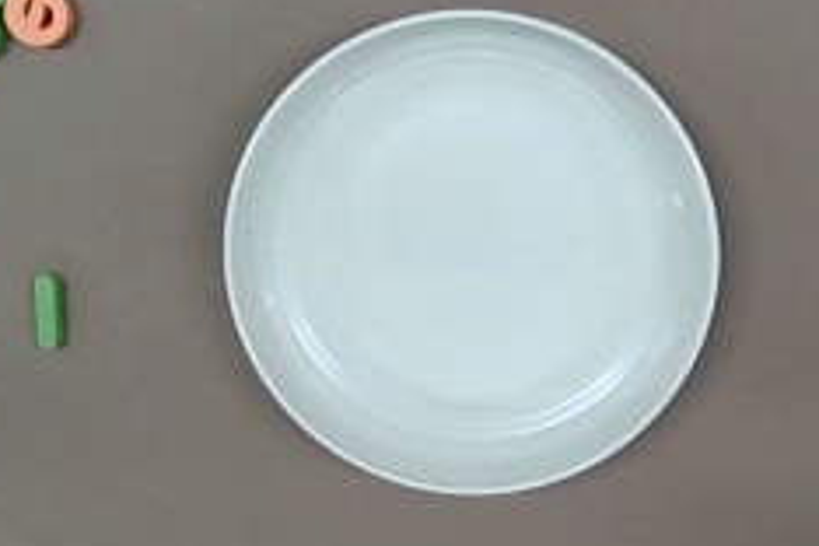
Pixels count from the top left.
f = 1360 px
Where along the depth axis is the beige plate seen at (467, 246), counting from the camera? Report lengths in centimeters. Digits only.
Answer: 56.5
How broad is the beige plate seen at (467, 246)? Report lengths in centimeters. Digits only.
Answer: 20.1
